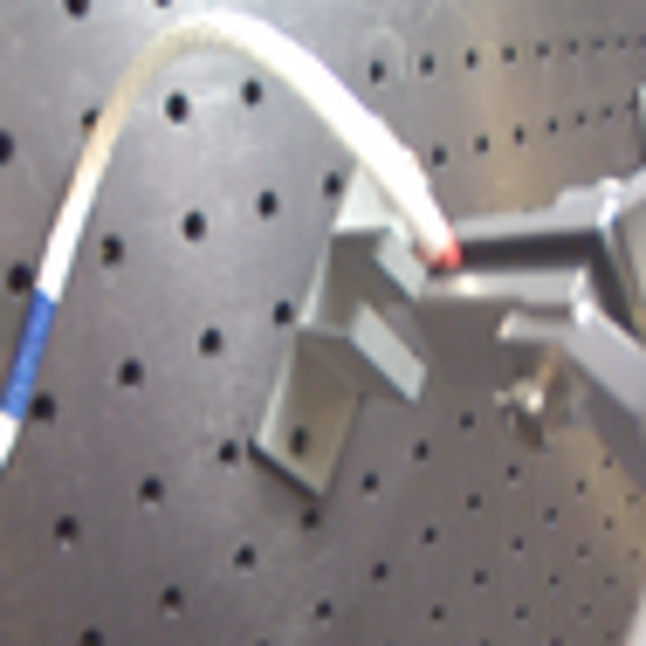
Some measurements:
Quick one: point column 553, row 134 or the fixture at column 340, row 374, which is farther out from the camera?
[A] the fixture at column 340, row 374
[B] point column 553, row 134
B

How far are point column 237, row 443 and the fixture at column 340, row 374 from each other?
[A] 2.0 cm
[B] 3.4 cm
B

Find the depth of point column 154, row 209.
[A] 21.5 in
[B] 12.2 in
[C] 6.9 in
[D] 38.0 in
C

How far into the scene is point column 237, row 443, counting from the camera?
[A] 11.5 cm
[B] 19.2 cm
B

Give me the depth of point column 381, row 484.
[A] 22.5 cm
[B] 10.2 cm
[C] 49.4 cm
A

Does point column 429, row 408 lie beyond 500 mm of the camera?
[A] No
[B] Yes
A

